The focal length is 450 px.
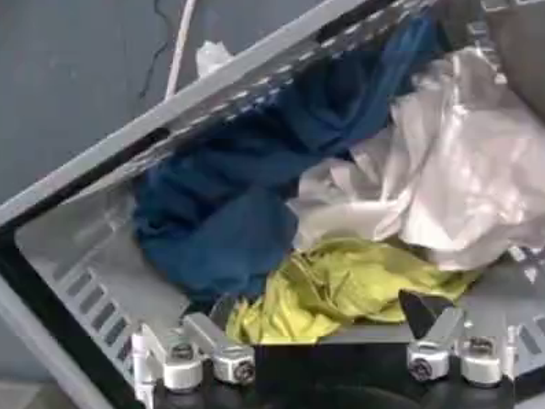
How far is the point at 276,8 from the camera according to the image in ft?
1.478

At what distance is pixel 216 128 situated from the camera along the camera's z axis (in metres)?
0.392

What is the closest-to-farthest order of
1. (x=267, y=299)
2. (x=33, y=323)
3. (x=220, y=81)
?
(x=220, y=81) < (x=33, y=323) < (x=267, y=299)

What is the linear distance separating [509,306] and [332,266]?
15.2 cm

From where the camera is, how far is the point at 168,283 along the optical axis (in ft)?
1.384

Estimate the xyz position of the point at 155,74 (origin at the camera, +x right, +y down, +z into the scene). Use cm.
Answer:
(-12.0, -13.4, 47.5)

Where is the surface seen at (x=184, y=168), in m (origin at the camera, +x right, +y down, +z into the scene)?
(-0.074, -0.031, 0.391)

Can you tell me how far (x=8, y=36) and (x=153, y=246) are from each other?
280 mm

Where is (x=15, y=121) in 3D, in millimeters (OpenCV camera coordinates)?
(-277, -90, 505)

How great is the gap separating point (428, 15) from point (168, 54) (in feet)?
0.847

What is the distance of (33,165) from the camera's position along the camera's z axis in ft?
1.697

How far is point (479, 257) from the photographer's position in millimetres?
369

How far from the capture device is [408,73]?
0.390m

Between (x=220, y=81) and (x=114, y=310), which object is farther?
(x=114, y=310)

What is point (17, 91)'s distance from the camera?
49.6 centimetres

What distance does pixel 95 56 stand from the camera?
477mm

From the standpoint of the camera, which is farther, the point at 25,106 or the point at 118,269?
the point at 25,106

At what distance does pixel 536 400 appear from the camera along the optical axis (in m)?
0.297

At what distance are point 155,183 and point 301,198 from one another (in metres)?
0.127

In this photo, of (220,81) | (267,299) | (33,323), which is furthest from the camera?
(267,299)

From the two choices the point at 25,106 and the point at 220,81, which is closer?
the point at 220,81

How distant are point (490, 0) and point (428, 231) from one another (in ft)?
0.625

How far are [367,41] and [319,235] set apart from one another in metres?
0.174
